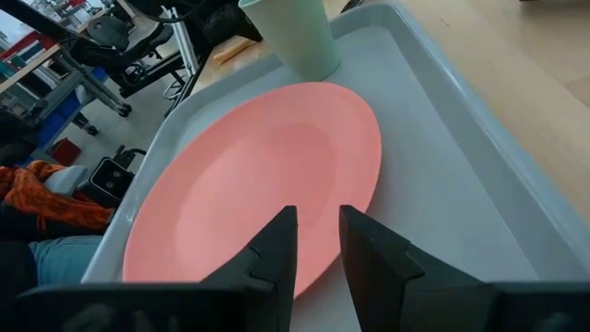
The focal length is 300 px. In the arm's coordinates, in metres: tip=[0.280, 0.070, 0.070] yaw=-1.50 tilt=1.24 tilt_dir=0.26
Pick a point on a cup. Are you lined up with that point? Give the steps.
Cup: pixel (289, 21)
Where the gripper would land if lowered straight down: (388, 299)
Gap right in the image ≈ -0.013 m
Gap up in the image ≈ 0.227 m
Image right, in the arm's axes = (cos(yaw), sin(yaw)) = (cos(-1.50), sin(-1.50)) = (0.071, -0.997)
Image up, in the arm's axes = (-sin(yaw), cos(yaw)) = (0.997, 0.071)
Move = gap right · image right + gap up · image up = -0.013 · (0.071, -0.997) + 0.227 · (0.997, 0.071) = (0.225, 0.029) m
Target = tip + move = (0.280, 0.070) + (0.225, 0.029) = (0.505, 0.099) m
Length of the move = √(0.225² + 0.029²) = 0.227 m
Lined up (within 0.02 m)? 0.227 ≥ 0.02, so no
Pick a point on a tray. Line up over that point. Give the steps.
Tray: pixel (467, 198)
Where the gripper would land if lowered straight down: (388, 299)
Gap right in the image ≈ 0.057 m
Gap up in the image ≈ 0.047 m
Image right, in the arm's axes = (cos(yaw), sin(yaw)) = (cos(-1.50), sin(-1.50)) = (0.071, -0.997)
Image up, in the arm's axes = (-sin(yaw), cos(yaw)) = (0.997, 0.071)
Move = gap right · image right + gap up · image up = 0.057 · (0.071, -0.997) + 0.047 · (0.997, 0.071) = (0.051, -0.053) m
Target = tip + move = (0.280, 0.070) + (0.051, -0.053) = (0.331, 0.017) m
Length of the move = √(0.051² + (-0.053)²) = 0.074 m
Lined up before the move (within 0.02 m)? 0.074 ≥ 0.02, so no
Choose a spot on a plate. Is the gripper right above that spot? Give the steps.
Plate: pixel (288, 152)
Where the gripper would land if lowered straight down: (388, 299)
Gap right in the image ≈ -0.058 m
Gap up in the image ≈ 0.144 m
Image right, in the arm's axes = (cos(yaw), sin(yaw)) = (cos(-1.50), sin(-1.50)) = (0.071, -0.997)
Image up, in the arm's axes = (-sin(yaw), cos(yaw)) = (0.997, 0.071)
Move = gap right · image right + gap up · image up = -0.058 · (0.071, -0.997) + 0.144 · (0.997, 0.071) = (0.139, 0.068) m
Target = tip + move = (0.280, 0.070) + (0.139, 0.068) = (0.419, 0.138) m
Length of the move = √(0.139² + 0.068²) = 0.155 m
Lined up (within 0.02 m)? 0.155 ≥ 0.02, so no
